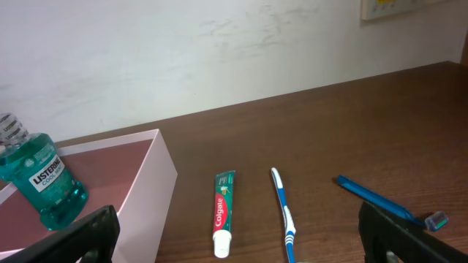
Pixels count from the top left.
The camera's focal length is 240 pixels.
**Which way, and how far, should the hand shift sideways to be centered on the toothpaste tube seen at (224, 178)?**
12 mm to the left

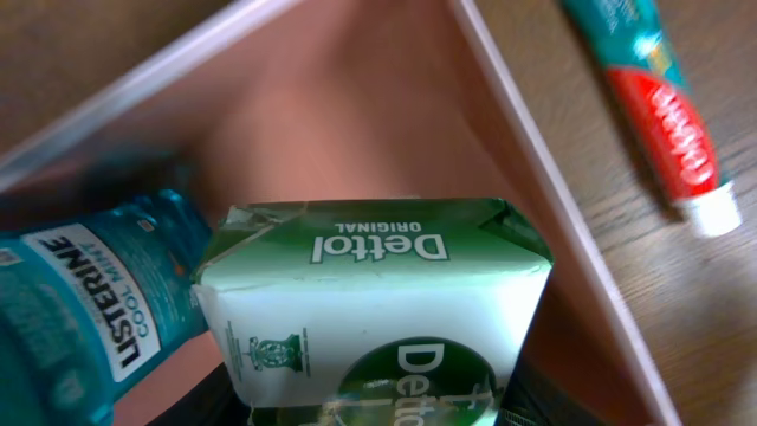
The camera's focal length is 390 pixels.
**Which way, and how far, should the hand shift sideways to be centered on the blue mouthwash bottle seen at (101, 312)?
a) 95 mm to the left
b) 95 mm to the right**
a) 95 mm to the left

